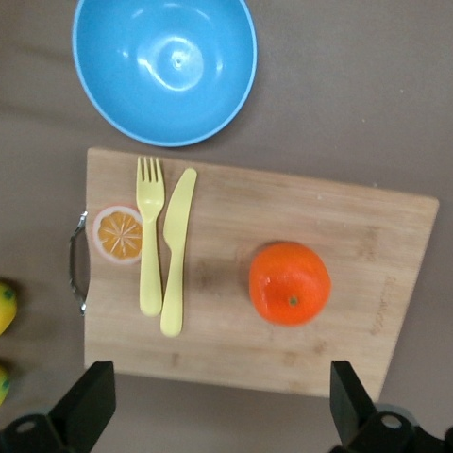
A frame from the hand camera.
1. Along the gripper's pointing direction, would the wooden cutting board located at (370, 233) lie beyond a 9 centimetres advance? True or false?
true
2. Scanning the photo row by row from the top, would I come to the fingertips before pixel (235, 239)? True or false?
false
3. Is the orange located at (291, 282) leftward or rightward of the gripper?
right
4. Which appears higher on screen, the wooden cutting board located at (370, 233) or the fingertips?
the wooden cutting board located at (370, 233)
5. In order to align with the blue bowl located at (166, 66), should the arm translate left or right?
left
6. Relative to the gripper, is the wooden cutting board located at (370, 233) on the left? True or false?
false
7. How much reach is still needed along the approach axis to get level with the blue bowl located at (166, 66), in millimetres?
161 millimetres
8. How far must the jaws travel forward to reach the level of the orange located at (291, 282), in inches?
5.8 inches
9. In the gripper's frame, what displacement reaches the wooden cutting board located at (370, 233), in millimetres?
right by 130 millimetres; up by 43 millimetres; forward by 195 millimetres
